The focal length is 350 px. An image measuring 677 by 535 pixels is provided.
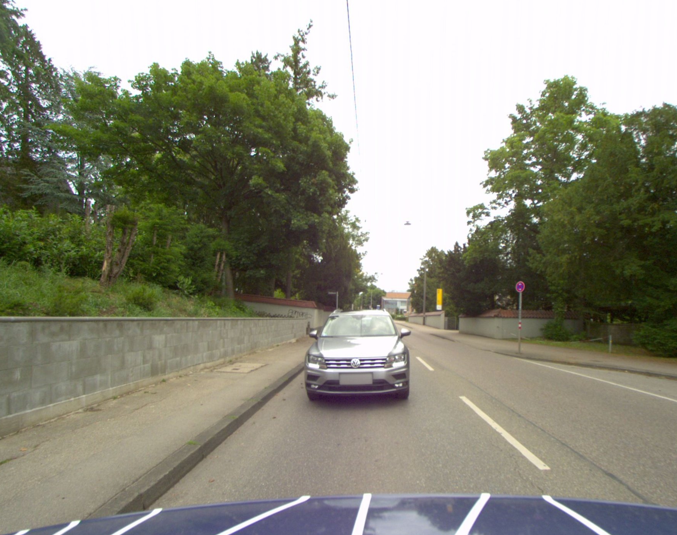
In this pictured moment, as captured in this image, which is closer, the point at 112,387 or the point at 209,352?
the point at 112,387

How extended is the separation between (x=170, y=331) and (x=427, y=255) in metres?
59.4

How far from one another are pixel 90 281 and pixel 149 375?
503cm

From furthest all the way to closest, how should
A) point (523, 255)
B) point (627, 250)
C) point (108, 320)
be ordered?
point (523, 255) > point (627, 250) > point (108, 320)

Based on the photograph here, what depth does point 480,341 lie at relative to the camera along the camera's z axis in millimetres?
20797

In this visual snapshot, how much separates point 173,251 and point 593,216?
584 inches

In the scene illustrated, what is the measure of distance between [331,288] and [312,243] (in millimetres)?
8983

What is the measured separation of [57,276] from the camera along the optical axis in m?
8.51

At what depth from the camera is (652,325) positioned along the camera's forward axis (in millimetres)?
12816

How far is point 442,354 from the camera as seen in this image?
1338 cm

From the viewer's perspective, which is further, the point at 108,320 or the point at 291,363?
the point at 291,363

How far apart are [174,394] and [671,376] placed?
12.6m

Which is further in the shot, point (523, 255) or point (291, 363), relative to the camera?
point (523, 255)

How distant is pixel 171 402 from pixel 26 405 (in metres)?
1.97

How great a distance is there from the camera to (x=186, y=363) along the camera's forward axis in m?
7.60

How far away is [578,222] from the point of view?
498 inches

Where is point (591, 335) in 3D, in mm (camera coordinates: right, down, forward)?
(16813, 4467, 21339)

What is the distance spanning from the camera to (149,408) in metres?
5.43

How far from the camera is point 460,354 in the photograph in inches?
538

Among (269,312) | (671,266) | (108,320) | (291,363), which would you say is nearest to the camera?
(108,320)

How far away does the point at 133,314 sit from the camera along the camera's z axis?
814 cm

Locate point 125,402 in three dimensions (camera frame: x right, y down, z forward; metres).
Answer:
(-3.39, 2.19, 5.67)

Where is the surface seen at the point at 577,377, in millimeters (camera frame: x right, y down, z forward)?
(6656, 3035, 8823)
